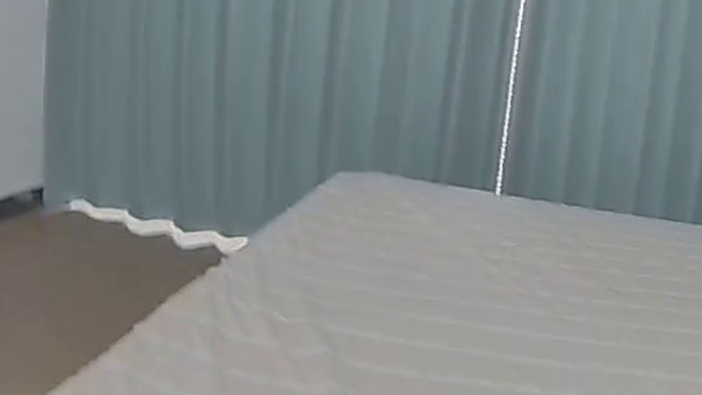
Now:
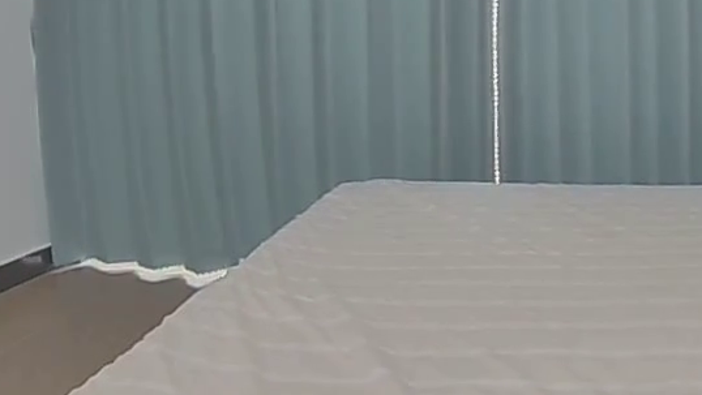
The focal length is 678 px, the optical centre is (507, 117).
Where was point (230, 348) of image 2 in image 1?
[198, 375]
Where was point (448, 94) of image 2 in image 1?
[461, 90]
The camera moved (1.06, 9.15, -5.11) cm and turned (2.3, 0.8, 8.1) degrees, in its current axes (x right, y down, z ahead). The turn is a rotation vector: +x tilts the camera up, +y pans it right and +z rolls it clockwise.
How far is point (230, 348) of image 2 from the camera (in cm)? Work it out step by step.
Same point in image 1: (198, 375)
Lens distortion: too large to triangulate
Depth ≈ 70.6 cm
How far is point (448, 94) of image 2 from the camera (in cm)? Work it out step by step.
Same point in image 1: (461, 90)
Lens distortion: small
Without the rotation = (461, 90) rotated by (-2.3, -0.8, -8.1) degrees = (450, 125)
Shift in y = 125 - 94 = 31 px
Pixels from centre = 125 - 117 = 8 px
Depth = (focal length × move down - pixels from centre × move ahead) / shift = (678 × 9.15 - 8 × (-5.11)) / 31 = (6203.7 - (-40.88)) / 31 = 6244.58 / 31 = 201.4 cm
